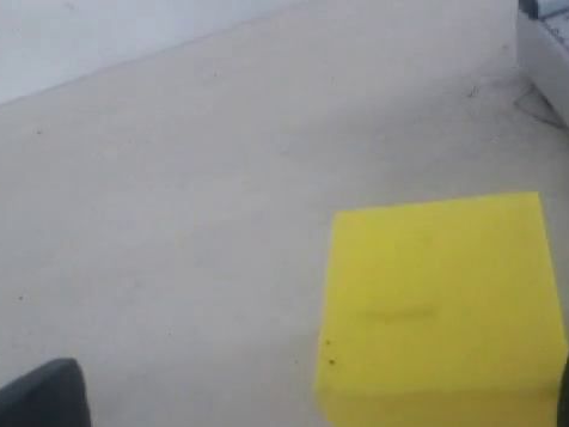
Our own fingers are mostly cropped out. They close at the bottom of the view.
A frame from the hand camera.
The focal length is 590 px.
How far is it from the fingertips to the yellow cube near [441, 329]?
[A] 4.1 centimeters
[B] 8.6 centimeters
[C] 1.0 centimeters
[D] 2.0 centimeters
A
